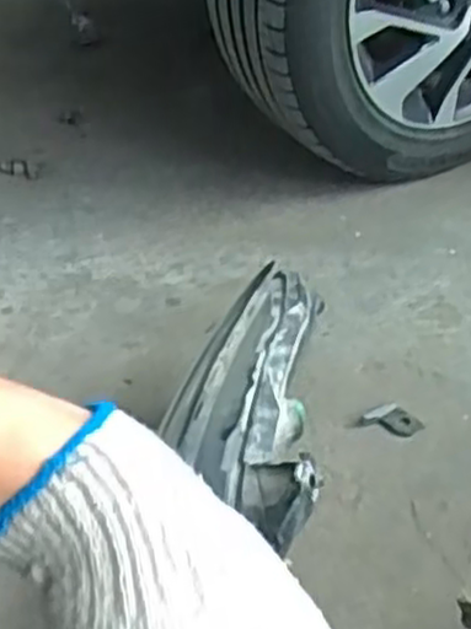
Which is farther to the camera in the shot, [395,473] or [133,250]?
[133,250]

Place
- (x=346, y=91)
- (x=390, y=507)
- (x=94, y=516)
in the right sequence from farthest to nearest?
(x=346, y=91)
(x=390, y=507)
(x=94, y=516)

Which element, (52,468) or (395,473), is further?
(395,473)

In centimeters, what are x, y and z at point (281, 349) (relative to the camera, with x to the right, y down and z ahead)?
(4.0, 3.0, 78.4)

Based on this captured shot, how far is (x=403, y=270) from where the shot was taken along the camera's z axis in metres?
1.143

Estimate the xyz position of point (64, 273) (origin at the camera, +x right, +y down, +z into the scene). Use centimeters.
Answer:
(-22.4, -5.6, 120.3)

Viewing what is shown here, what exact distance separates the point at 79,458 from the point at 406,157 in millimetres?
1047

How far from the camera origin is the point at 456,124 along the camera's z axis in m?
1.285

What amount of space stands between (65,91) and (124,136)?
230 millimetres

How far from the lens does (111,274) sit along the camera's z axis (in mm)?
1199

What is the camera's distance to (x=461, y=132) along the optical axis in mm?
1291

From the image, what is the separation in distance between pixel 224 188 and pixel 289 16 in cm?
37.8

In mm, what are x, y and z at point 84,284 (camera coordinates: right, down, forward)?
(-196, -41, 1188)

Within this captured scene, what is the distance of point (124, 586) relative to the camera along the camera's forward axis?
249 mm

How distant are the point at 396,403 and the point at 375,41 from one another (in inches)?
18.96

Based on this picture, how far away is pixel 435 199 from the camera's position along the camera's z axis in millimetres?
1290

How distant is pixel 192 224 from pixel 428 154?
0.353 meters

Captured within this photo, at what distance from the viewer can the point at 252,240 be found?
123.3 cm

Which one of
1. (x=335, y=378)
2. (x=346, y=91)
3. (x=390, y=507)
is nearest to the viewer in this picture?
(x=390, y=507)

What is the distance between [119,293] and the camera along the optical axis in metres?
1.158

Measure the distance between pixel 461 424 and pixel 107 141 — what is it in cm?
86.3

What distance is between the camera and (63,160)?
1.503 meters

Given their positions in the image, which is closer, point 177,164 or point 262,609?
point 262,609
